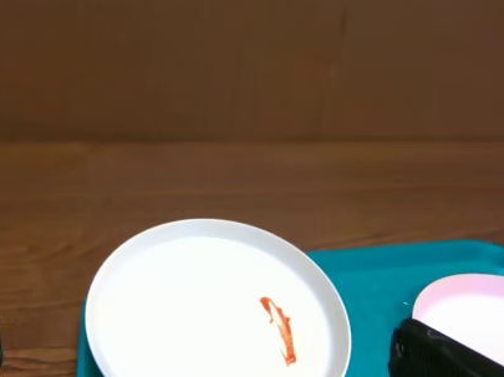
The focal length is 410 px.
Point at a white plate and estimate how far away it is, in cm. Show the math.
Pixel: (189, 350)
Endpoints: (85, 319), (346, 316)
Size in pixels = sqrt((346 - 85)**2 + (319 - 316)**2) = 261 px
Physical size ~ 18.5 cm
Distance = focal length * physical size / size in pixels = 410 * 18.5 / 261 = 29.1 cm
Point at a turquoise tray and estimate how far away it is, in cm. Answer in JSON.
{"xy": [381, 275], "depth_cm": 37.1}
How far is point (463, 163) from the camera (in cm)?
60.9
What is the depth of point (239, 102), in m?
0.60
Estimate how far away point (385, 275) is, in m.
0.37
